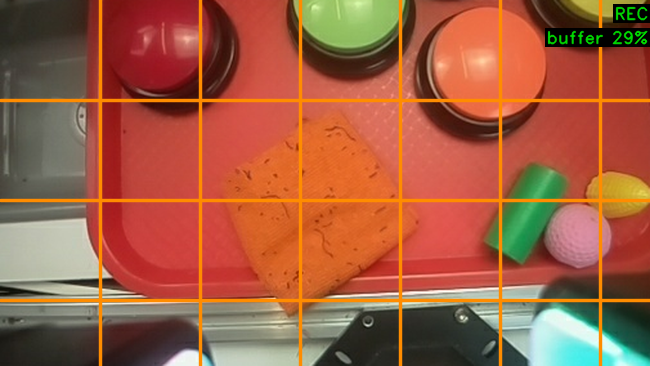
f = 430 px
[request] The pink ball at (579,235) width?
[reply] Looks like 40 mm.
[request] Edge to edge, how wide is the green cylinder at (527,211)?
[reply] 30 mm, roughly.
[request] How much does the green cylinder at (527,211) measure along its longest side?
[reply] About 62 mm, I think.
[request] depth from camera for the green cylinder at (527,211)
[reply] Somewhere near 267 mm.
